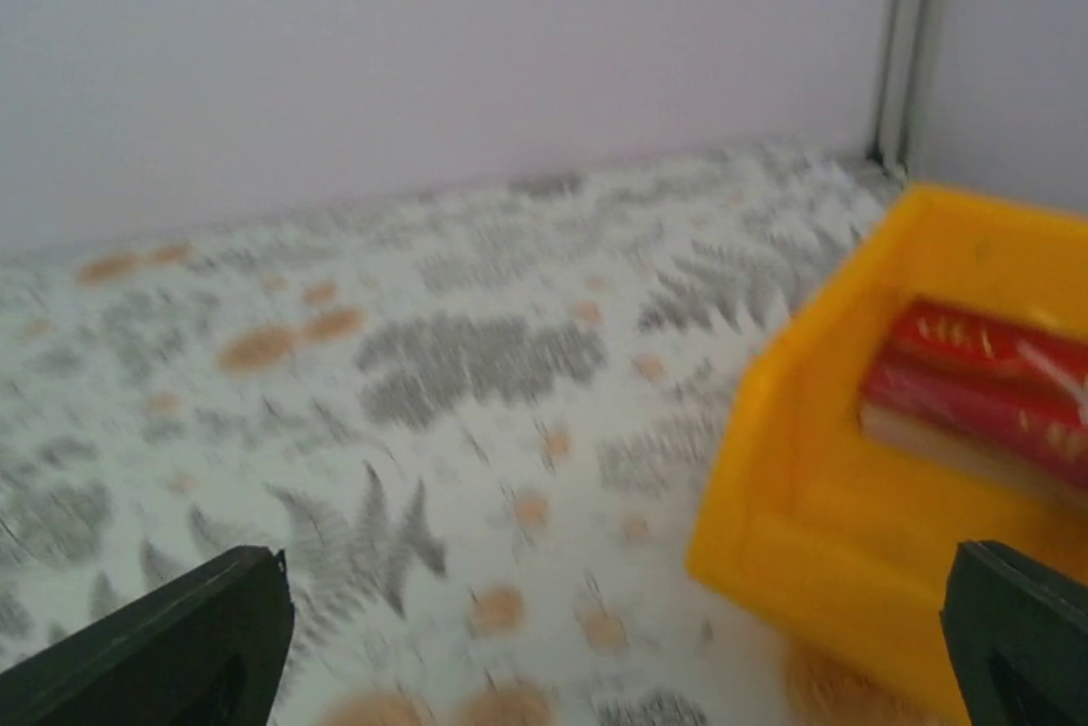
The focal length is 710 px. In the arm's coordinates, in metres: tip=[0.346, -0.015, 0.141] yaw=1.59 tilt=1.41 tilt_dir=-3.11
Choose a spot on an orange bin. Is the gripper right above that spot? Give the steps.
Orange bin: pixel (802, 493)
Where the gripper would land: below the image
Error right in the image ≈ 0.054 m
Error up in the image ≈ 0.126 m
Image right, in the arm's axes = (cos(yaw), sin(yaw)) = (cos(1.59), sin(1.59)) = (-0.019, 1.000)
Image up, in the arm's axes = (-sin(yaw), cos(yaw)) = (-1.000, -0.019)
Move = error right * image right + error up * image up = 0.054 * (-0.019, 1.000) + 0.126 * (-1.000, -0.019) = (-0.127, 0.052) m
Goal = tip + move = (0.346, -0.015) + (-0.127, 0.052) = (0.219, 0.037) m
Distance to move = sqrt((-0.127)^2 + 0.052^2) = 0.137 m
Lined up (within 0.02 m)? 0.137 >= 0.02, so no
